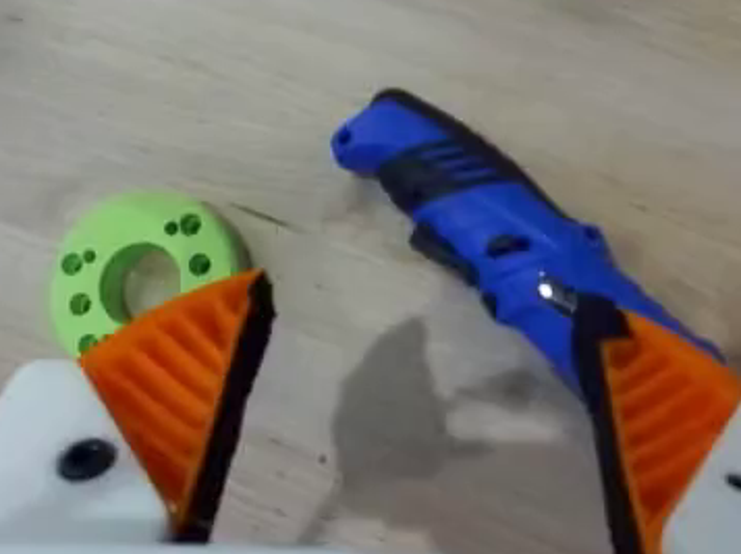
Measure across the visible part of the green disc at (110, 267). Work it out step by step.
Real span ≈ 8.3 cm
Endpoints: (51, 298), (215, 214)
Apparent span = sqrt((215 - 51)^2 + (298 - 214)^2) = 184 px
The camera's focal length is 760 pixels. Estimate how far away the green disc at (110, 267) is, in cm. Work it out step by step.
Distance = focal length * real span / apparent span = 760 * 8.3 / 184 = 34.3 cm
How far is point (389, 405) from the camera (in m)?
0.33
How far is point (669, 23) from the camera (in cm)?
34.9
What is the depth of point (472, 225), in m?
0.30
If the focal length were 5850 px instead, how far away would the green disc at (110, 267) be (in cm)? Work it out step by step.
Distance = focal length * real span / apparent span = 5850 * 8.3 / 184 = 263.9 cm
